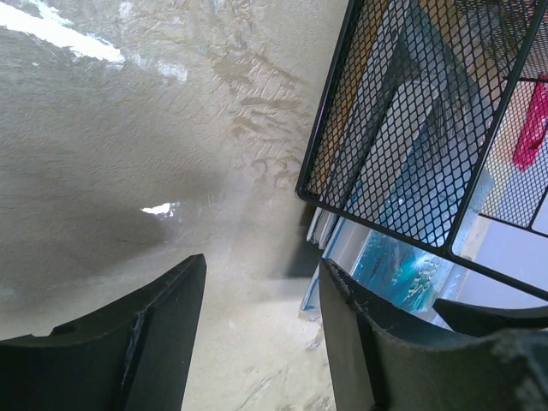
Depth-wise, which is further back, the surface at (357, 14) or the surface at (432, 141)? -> surface at (357, 14)
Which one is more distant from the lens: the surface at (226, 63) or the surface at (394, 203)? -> surface at (394, 203)
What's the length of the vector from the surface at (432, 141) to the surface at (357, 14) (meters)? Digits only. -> 0.088
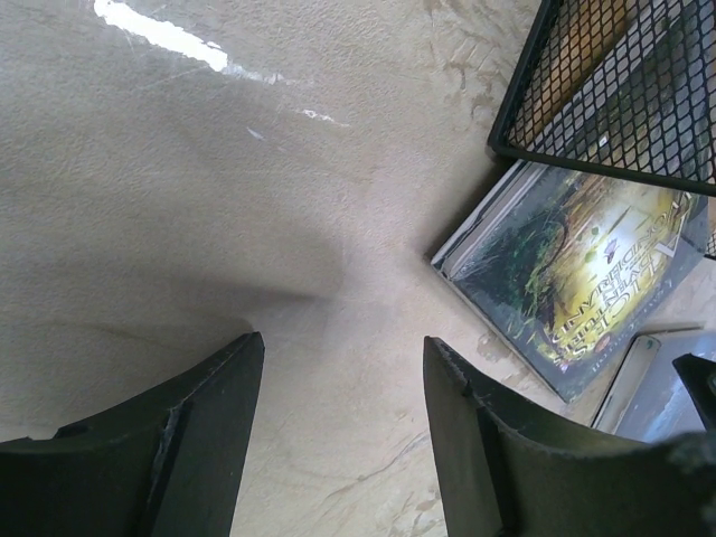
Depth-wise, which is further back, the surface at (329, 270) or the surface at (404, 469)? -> surface at (404, 469)
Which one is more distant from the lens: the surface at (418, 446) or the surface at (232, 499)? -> surface at (418, 446)
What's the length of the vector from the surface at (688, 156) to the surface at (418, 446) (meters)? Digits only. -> 0.183
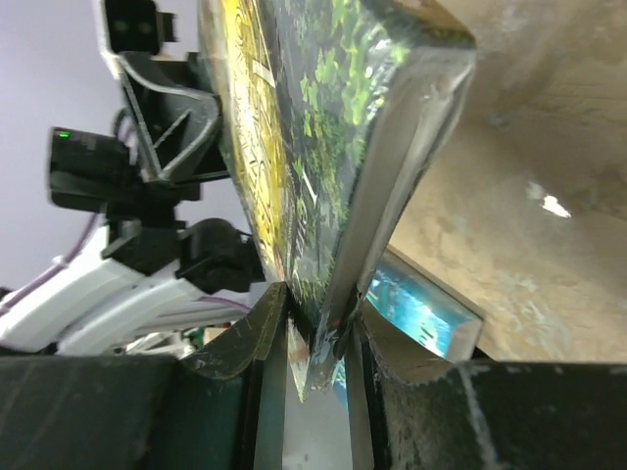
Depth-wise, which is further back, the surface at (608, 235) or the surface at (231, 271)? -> surface at (231, 271)
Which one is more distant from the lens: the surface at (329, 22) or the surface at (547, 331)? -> surface at (547, 331)
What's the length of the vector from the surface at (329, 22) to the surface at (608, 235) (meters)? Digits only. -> 0.169
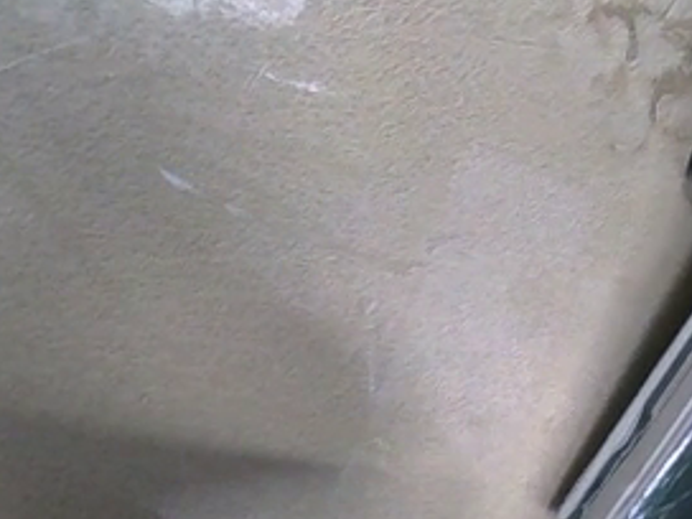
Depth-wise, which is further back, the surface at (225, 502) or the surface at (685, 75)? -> surface at (685, 75)
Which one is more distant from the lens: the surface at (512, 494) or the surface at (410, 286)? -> surface at (512, 494)
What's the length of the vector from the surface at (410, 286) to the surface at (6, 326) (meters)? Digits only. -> 0.062
